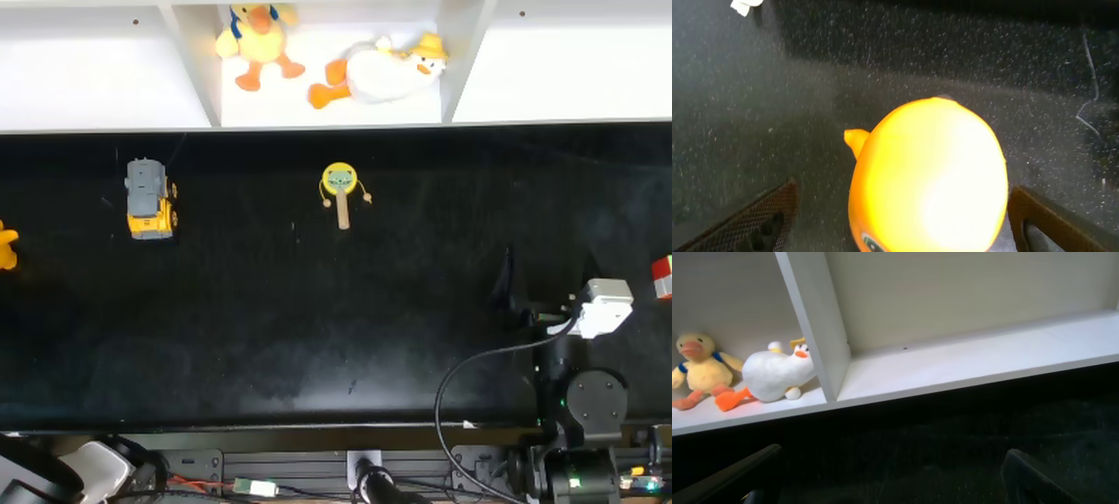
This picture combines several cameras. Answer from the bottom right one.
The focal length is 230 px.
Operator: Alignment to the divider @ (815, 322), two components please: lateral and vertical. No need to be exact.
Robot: Left: 11 cm, up: 0 cm
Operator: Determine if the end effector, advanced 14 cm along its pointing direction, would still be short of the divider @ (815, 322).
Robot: Yes
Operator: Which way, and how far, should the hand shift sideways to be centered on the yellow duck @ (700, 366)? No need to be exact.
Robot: Left: 33 cm
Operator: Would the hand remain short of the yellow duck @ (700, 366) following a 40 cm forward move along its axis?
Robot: No
